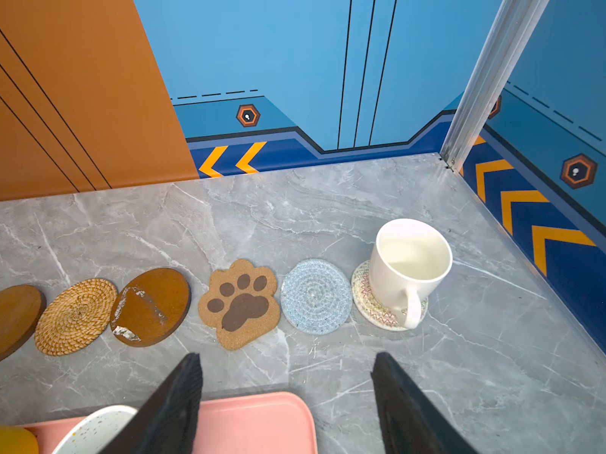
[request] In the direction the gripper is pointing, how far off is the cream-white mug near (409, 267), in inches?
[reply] Something like 8.8 inches.
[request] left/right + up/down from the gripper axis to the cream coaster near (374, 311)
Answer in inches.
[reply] Aligning the claw with the cream coaster near (374, 311) in the gripper's own frame takes 4.6 inches right and 6.9 inches down.
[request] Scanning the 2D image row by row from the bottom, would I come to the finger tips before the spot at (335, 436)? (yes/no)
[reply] No.
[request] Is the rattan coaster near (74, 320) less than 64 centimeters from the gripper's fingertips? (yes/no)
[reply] Yes
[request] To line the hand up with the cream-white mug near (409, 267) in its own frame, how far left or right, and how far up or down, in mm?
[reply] The alignment correction needed for the cream-white mug near (409, 267) in the gripper's frame is 167 millimeters right and 125 millimeters down.
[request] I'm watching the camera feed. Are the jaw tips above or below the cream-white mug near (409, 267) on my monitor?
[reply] In the picture, the jaw tips are below the cream-white mug near (409, 267).
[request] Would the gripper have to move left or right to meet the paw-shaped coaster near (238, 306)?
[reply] Left, judging by the image.
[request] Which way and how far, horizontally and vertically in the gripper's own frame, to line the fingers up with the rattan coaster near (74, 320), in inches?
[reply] The in-plane displacement from the gripper axis to the rattan coaster near (74, 320) amounts to 12.1 inches left and 7.8 inches down.
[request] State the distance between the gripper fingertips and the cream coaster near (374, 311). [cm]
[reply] Something like 29.1 centimeters.
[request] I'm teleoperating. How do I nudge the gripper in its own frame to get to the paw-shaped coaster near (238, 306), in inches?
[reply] It's 2.9 inches left, 7.1 inches down and 8.4 inches forward.
